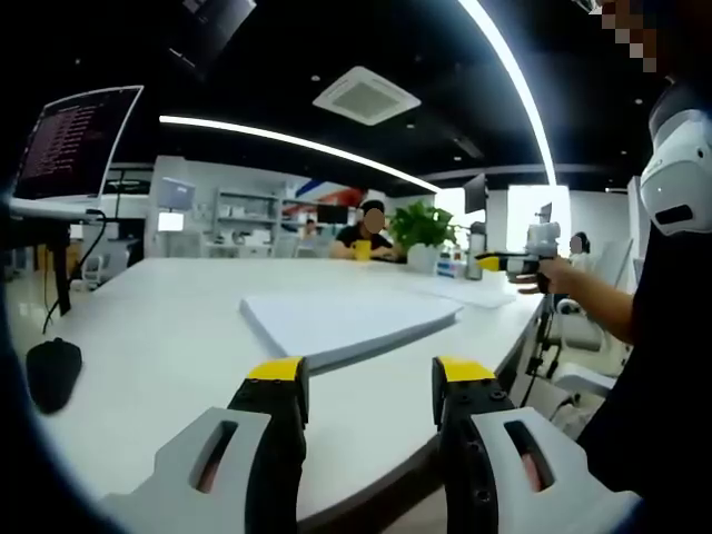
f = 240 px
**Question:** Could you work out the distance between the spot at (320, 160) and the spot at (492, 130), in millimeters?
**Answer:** I get 3867 mm.

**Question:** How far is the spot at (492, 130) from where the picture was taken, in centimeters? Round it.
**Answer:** 309 cm from the camera.

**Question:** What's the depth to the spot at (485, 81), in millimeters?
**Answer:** Maybe 1918 mm.

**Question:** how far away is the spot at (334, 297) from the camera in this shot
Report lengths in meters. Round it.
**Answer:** Depth: 0.42 m.

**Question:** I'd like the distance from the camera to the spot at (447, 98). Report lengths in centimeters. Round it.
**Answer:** Somewhere near 244 cm.

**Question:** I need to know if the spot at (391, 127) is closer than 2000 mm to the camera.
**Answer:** no

